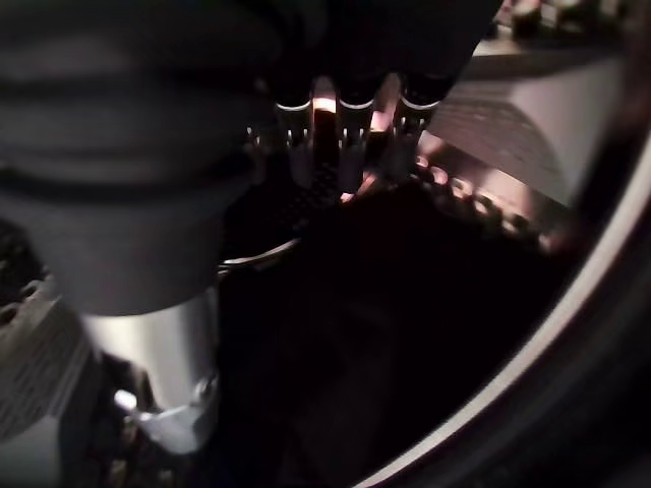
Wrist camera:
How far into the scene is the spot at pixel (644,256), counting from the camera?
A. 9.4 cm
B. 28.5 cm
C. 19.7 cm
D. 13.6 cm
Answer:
A
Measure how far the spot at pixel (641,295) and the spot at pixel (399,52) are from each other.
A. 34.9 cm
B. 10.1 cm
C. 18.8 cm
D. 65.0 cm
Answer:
B
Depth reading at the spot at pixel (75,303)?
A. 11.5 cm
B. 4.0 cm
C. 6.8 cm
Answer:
C
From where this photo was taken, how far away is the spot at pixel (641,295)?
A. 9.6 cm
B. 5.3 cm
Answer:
A
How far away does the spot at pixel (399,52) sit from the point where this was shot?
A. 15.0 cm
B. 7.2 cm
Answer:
B
